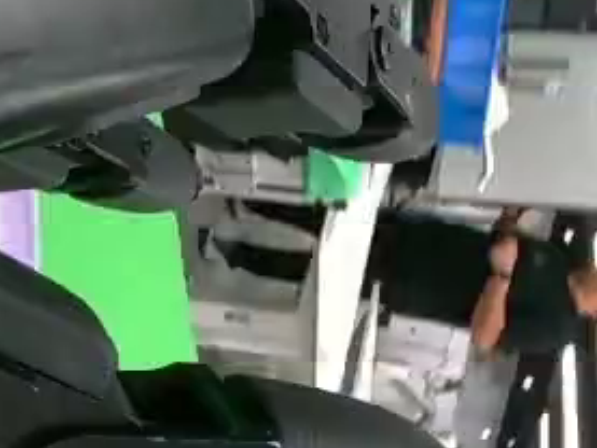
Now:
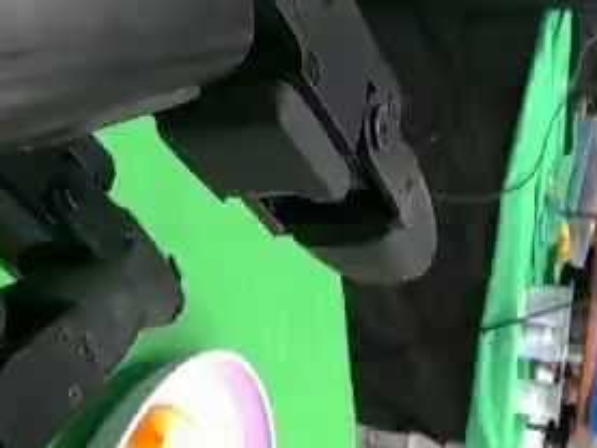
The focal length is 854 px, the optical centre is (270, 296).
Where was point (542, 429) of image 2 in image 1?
hidden
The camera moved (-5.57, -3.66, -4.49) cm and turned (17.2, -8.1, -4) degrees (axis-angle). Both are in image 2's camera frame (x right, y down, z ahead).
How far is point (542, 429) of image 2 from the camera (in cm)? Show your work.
Match in image 1: hidden, so can't triangulate
Depth ≈ 133.5 cm
